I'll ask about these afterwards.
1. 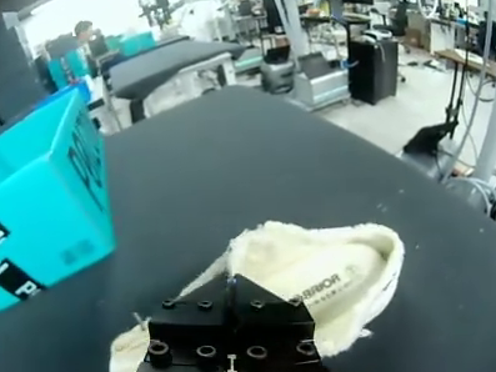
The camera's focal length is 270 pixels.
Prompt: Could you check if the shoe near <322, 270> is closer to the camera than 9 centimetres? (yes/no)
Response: No.

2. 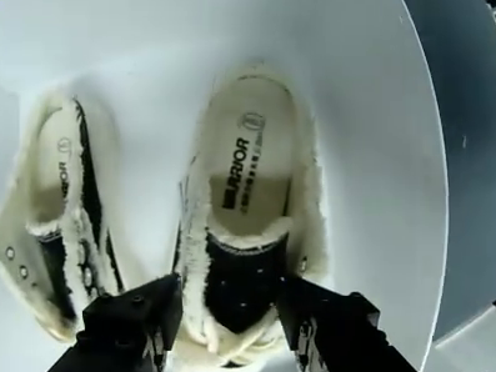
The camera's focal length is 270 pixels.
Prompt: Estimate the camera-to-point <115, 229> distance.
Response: Approx. 20.2 centimetres.

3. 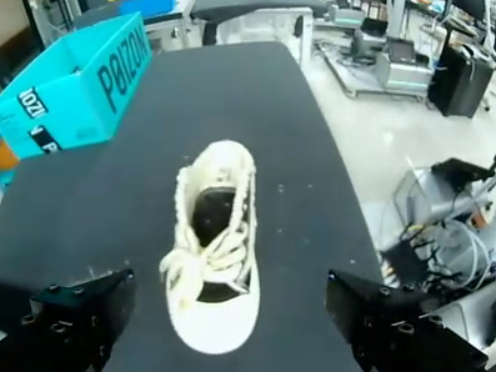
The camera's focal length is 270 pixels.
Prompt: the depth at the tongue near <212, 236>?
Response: Approx. 25.1 centimetres.

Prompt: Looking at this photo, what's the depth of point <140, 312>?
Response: Approx. 26.4 centimetres.

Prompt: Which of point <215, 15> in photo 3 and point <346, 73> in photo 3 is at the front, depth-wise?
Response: Point <215, 15> in photo 3.

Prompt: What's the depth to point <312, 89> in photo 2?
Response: Approx. 20.2 centimetres.

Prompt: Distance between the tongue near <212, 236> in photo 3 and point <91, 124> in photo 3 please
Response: Approx. 33.9 centimetres.

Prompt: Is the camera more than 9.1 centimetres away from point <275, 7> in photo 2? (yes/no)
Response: Yes.

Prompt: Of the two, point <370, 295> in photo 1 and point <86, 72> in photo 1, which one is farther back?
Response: Point <86, 72> in photo 1.

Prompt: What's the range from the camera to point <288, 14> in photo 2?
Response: Approx. 17.7 centimetres.

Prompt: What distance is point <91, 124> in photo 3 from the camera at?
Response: Approx. 41.3 centimetres.

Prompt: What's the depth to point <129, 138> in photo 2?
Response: Approx. 19.9 centimetres.

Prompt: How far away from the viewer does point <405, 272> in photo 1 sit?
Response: Approx. 22.0 centimetres.

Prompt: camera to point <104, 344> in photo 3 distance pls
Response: Approx. 6.6 centimetres.

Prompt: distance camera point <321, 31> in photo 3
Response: Approx. 266.2 centimetres.

